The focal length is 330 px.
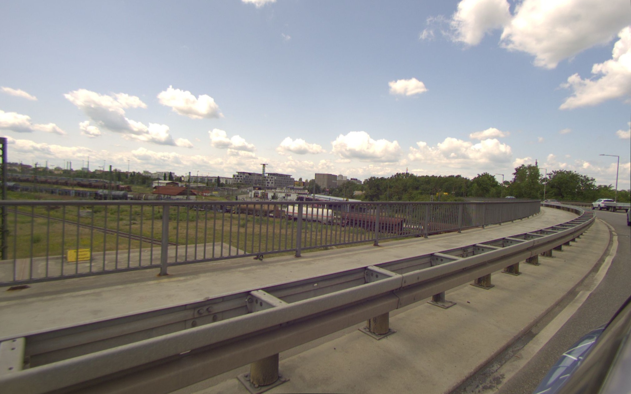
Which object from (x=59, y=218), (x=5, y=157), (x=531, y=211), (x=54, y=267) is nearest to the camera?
(x=5, y=157)

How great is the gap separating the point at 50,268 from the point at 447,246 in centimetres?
3877

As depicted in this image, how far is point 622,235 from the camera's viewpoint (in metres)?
13.4

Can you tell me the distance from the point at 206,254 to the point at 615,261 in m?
42.0

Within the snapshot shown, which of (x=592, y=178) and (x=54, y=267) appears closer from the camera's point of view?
(x=54, y=267)

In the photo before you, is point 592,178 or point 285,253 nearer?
point 285,253

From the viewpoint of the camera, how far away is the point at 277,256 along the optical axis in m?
43.2

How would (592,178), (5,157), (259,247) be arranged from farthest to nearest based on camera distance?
1. (592,178)
2. (259,247)
3. (5,157)

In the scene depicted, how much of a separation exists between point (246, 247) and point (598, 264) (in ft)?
142

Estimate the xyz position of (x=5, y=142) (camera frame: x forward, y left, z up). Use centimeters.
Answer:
(1603, 1501, 238)

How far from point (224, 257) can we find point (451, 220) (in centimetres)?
3711

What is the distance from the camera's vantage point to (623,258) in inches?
319

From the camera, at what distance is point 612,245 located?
10464 mm

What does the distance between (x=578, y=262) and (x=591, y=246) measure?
3330 mm

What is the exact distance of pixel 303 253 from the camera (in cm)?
4533

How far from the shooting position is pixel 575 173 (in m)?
79.6

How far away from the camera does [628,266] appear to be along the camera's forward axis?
721cm

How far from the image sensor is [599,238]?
11331 mm

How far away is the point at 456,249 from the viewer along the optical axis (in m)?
7.57

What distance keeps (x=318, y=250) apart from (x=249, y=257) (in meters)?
10.6

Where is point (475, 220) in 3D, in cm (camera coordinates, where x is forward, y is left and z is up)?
(1168, -588, -93)

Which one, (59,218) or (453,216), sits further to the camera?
(59,218)

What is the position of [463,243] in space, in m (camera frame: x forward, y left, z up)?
(8.55, -4.00, -1.26)
